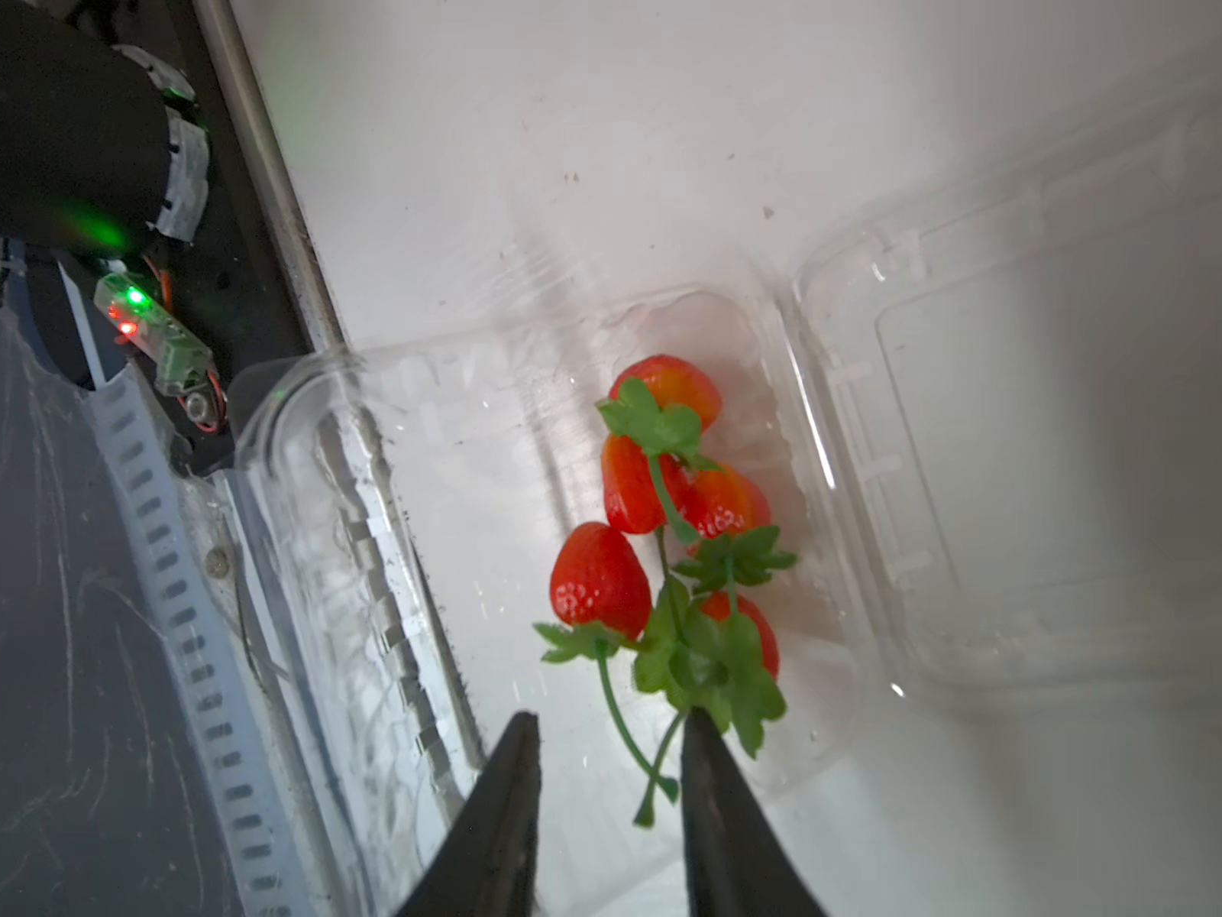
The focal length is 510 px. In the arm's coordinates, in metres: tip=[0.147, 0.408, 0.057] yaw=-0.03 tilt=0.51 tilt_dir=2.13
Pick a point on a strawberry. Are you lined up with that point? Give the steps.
Strawberry: at (599, 584)
Going straight down, the gripper lands at: (624, 684)
Offset right in the picture ≈ -0.004 m
Offset up in the picture ≈ 0.024 m
Picture right, in the arm's axes = (cos(yaw), sin(yaw)) = (cos(-0.03), sin(-0.03)) = (1.000, -0.030)
Picture up, in the arm's axes = (-sin(yaw), cos(yaw)) = (0.030, 1.000)
Move = offset right × picture right + offset up × picture up = -0.004 × (1.000, -0.030) + 0.024 × (0.030, 1.000) = (-0.003, 0.024) m
Target = tip + move = (0.147, 0.408) + (-0.003, 0.024) = (0.144, 0.432) m
Distance to move = √((-0.003)² + 0.024²) = 0.024 m
Lined up (within 0.02 m)? 0.024 ≥ 0.02, so no
